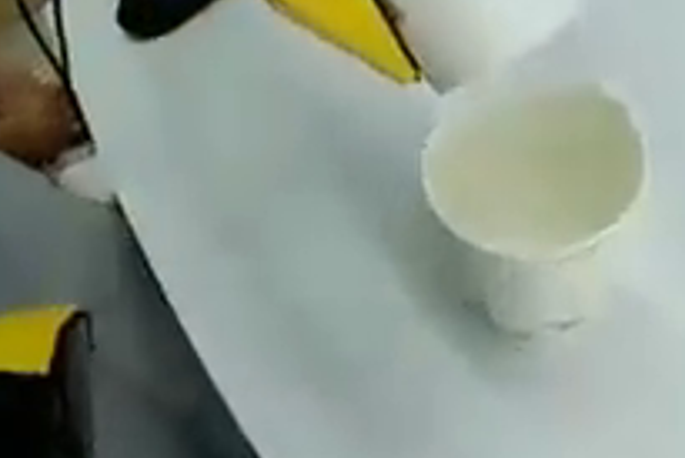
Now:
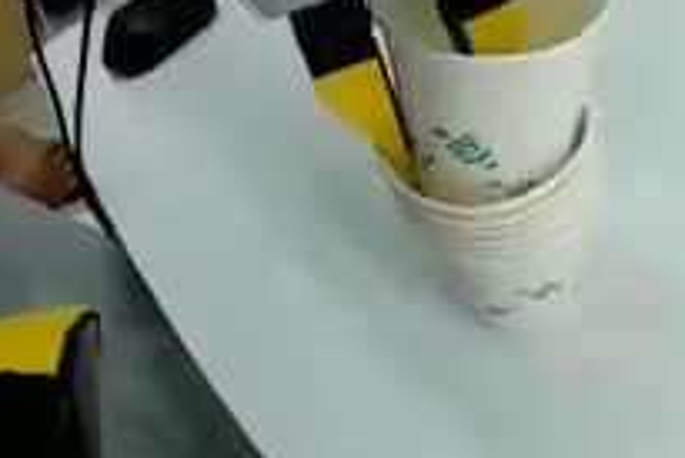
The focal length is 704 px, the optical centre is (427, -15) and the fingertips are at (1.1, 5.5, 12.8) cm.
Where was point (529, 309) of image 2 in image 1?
[545, 334]
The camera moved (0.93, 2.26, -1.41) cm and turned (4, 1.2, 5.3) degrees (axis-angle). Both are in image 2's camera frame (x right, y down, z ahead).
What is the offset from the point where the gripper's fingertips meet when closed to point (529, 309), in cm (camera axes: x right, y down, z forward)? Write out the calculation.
Match in image 1: (545, 334)
Lens distortion: too large to triangulate
Depth ~ 27.0 cm
Right of the camera ~ 4.3 cm
Down from the camera ~ 13.5 cm
From the fingertips = (right, down, depth) - fingertips = (4.3, 13.5, 27.0) - (1.1, 5.5, 12.8) = (3.2, 8.0, 14.2) cm
Would the fingertips close on that exact spot? no
